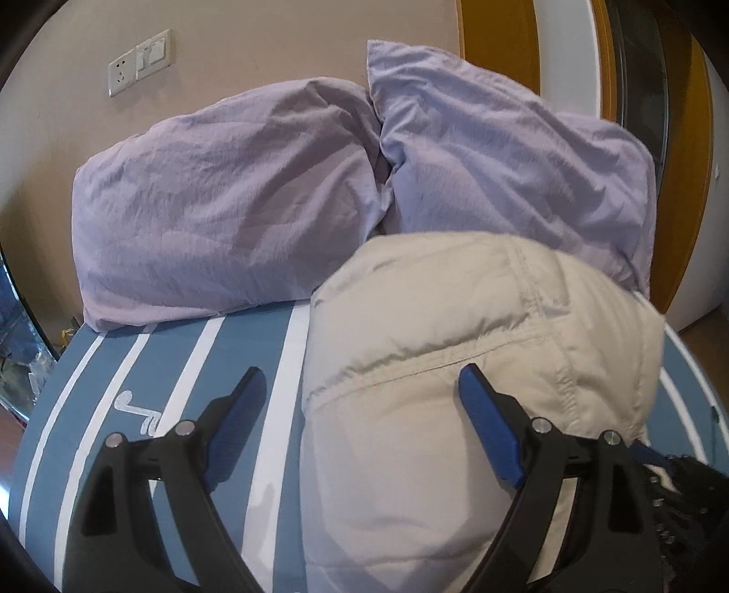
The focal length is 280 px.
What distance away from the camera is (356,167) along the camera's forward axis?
1.176ft

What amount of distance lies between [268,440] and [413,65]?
19.11 inches

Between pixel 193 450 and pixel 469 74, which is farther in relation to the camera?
pixel 469 74

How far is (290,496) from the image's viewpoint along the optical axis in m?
0.185

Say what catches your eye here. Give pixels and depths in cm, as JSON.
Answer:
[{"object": "beige quilted puffer jacket", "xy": [429, 410], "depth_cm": 11.3}]

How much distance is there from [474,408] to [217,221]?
344 millimetres

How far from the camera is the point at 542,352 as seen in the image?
121 millimetres

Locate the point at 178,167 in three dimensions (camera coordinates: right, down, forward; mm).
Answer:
(-249, -177, 287)

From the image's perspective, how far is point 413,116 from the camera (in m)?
0.316

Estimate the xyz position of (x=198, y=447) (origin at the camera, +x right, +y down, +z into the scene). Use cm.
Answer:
(-4.8, 4.4, 6.3)

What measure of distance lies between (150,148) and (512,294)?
1.529 ft

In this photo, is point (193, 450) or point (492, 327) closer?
point (193, 450)

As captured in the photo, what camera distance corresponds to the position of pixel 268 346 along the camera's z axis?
0.331 m

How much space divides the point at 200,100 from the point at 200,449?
53.0cm

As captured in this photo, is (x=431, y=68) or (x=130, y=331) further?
(x=130, y=331)

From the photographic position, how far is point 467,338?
13.3 cm

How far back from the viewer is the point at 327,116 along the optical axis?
317mm

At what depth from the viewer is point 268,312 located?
38.4cm
